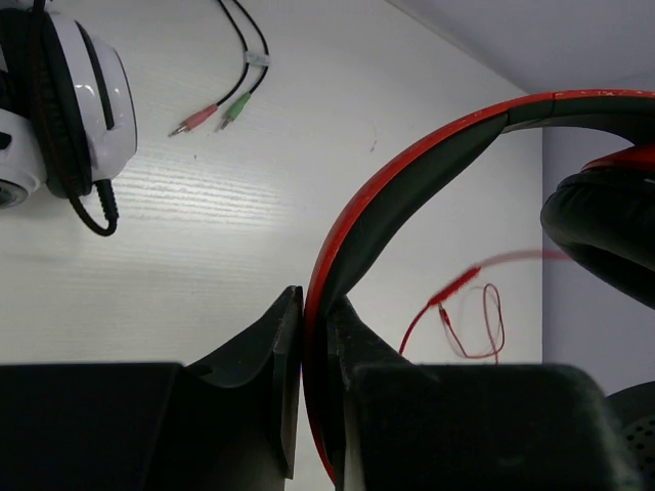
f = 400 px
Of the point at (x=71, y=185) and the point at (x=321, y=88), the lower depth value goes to the point at (x=71, y=185).
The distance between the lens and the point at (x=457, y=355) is 56.7 cm.
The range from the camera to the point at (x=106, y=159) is 22.2 cm.
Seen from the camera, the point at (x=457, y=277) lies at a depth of 57.1 cm.
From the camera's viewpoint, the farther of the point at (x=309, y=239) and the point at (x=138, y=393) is the point at (x=309, y=239).
